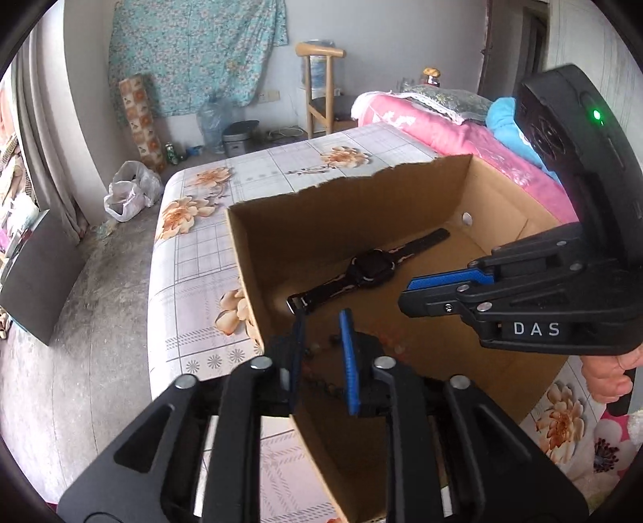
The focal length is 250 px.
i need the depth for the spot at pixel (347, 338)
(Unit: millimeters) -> 95 mm
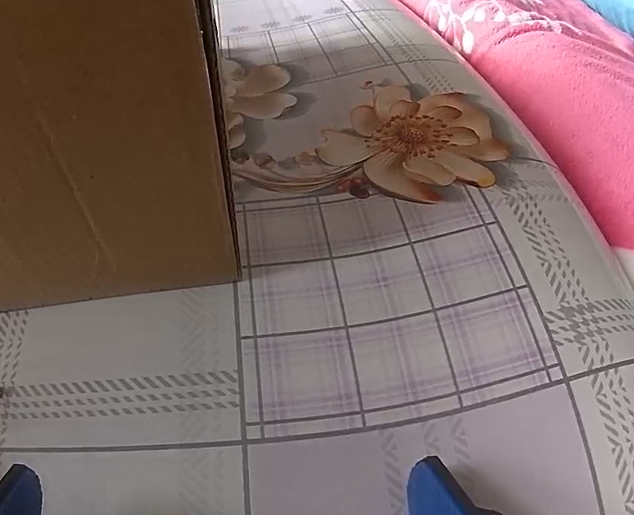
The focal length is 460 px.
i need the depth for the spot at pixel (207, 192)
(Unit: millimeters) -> 121 mm
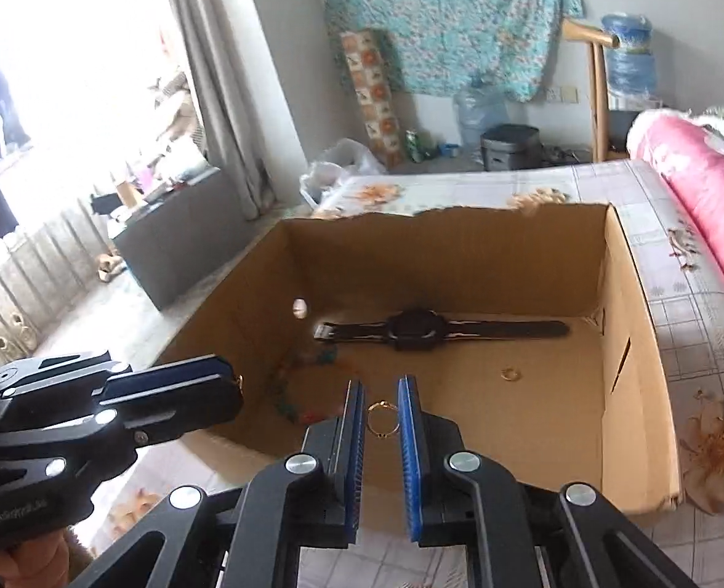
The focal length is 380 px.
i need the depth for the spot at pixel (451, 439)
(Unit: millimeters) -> 89 mm
